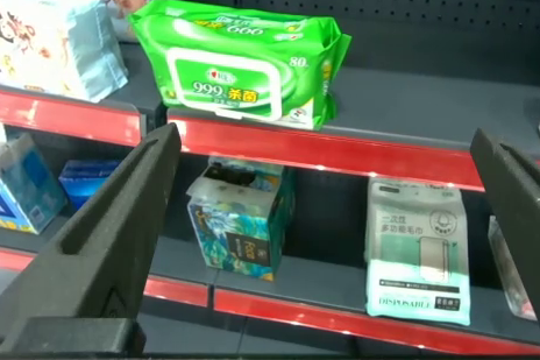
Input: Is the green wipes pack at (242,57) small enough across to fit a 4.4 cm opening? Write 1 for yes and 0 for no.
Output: 0
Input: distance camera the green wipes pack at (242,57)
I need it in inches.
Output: That's 13.7 in.
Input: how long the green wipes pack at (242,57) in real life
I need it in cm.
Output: Around 18.7 cm, longest side.
